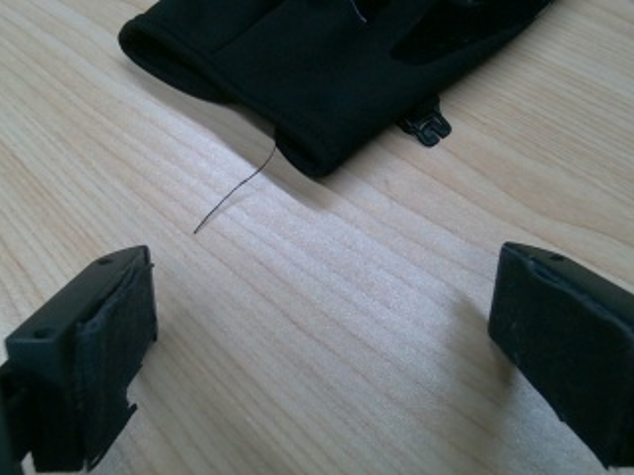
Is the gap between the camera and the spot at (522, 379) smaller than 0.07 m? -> nope
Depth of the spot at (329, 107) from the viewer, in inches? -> 4.7 in.
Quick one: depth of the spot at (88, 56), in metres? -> It's 0.143 m away.
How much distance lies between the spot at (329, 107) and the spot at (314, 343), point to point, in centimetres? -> Estimated: 6.3 cm.
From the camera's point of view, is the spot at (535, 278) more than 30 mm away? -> yep
